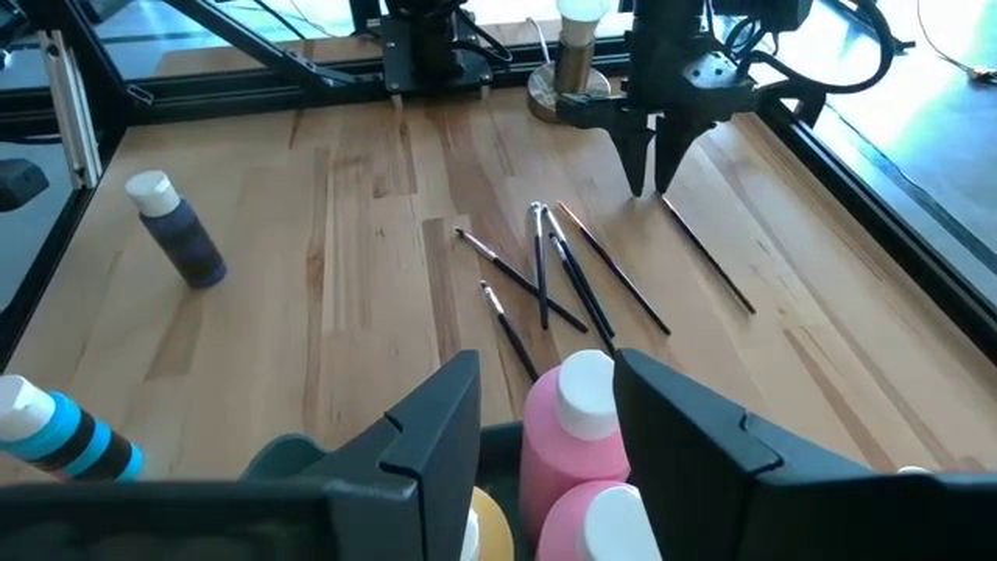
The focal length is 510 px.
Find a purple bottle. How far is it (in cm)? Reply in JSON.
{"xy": [167, 215], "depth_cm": 36.4}
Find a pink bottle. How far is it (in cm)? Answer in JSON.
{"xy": [572, 441], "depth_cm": 18.6}
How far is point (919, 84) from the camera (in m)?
2.27
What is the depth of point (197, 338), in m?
0.39
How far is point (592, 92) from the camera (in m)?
0.58
